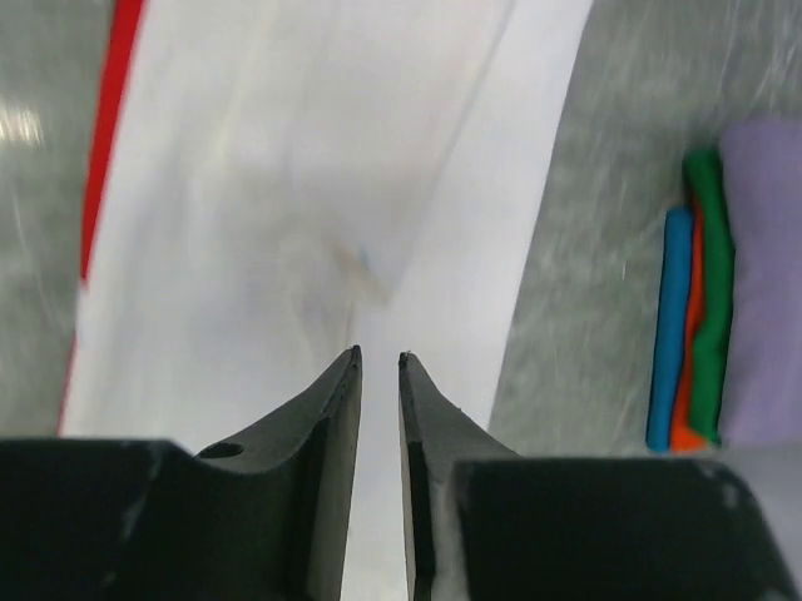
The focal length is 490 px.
Query: How far are the gripper fingertips from the cloth at (761, 150)?
Result: ~0.334 metres
